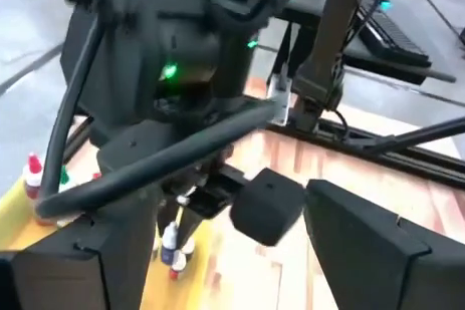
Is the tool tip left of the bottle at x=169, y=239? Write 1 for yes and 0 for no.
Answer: 0
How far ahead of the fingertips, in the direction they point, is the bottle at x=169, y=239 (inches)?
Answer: Still 5.9 in.
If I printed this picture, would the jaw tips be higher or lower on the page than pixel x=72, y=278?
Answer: In the picture, the jaw tips appear higher than pixel x=72, y=278.
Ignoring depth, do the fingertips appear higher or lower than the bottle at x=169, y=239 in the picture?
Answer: In the picture, the fingertips appear higher than the bottle at x=169, y=239.
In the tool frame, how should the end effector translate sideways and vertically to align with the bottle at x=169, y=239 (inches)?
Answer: It's 1.7 in to the left and 5.5 in down.
